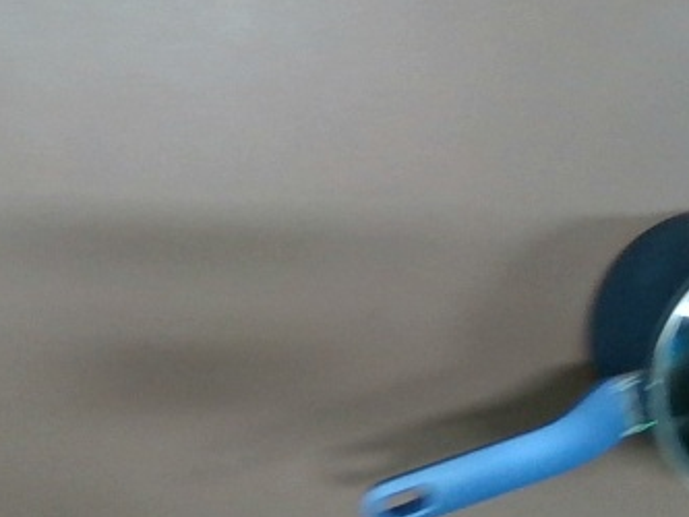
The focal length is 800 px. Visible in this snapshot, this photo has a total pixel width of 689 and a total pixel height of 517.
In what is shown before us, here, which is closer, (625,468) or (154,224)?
(154,224)

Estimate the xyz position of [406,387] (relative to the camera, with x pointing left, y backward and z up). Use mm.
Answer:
(-38, -534, -84)

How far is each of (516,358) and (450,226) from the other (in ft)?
0.331

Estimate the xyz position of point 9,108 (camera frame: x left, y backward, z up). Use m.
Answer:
(0.196, -0.446, 0.088)

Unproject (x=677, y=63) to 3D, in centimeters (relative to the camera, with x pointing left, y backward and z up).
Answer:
(-20.5, -52.8, 12.3)

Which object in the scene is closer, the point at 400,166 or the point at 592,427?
the point at 592,427

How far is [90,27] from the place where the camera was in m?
0.448

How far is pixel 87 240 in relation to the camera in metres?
0.472

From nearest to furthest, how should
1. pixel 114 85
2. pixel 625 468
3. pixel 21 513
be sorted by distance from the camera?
pixel 114 85, pixel 21 513, pixel 625 468

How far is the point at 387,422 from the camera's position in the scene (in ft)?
1.762

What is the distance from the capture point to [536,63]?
0.509 meters

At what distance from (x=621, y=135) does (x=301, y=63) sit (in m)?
0.209

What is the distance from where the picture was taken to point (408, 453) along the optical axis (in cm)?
54.5

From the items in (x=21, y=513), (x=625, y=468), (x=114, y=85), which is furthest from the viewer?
(x=625, y=468)

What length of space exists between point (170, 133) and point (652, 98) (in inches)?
11.89

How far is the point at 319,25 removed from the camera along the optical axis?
0.476 metres

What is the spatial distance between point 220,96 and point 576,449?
0.929 feet

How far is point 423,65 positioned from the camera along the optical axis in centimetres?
49.4

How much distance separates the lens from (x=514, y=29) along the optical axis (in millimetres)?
502

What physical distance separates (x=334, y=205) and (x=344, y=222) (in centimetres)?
1.2

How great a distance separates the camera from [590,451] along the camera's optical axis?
1.530 feet

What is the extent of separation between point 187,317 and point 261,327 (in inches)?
1.87

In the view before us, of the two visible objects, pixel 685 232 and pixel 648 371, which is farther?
pixel 685 232
